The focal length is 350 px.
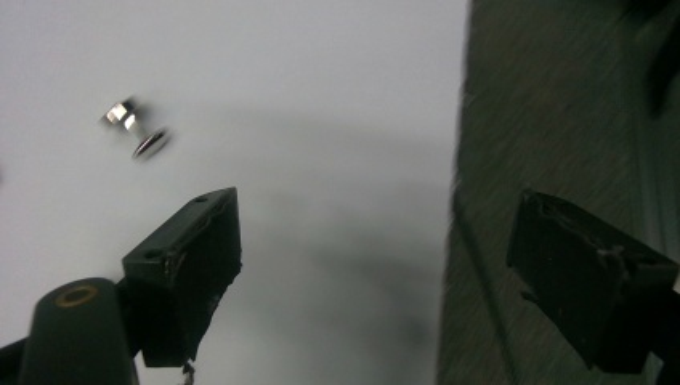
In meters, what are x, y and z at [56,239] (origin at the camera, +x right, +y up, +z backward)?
(-0.116, -0.020, -0.142)

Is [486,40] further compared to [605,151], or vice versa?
[486,40]

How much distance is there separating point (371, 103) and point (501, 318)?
31.24 inches

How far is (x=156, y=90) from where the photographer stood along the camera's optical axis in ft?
0.57

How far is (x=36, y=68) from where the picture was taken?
0.571 ft

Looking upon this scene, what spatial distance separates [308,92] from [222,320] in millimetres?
114

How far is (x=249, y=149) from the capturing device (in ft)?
0.54

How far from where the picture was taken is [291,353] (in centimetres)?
13.1

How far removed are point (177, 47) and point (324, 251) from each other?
134 mm

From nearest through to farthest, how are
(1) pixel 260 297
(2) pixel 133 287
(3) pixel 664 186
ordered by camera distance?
(2) pixel 133 287, (1) pixel 260 297, (3) pixel 664 186

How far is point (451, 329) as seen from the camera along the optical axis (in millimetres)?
791

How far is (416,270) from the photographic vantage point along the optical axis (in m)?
0.15

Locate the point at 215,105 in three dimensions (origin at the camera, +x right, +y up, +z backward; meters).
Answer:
(-0.061, 0.043, -0.172)

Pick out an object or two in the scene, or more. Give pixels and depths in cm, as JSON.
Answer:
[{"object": "grey floor", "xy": [563, 121], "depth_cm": 99.0}]

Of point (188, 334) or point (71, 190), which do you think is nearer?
point (188, 334)

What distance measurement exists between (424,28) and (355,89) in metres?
0.06

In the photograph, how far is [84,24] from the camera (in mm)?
186

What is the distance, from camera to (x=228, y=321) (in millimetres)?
134
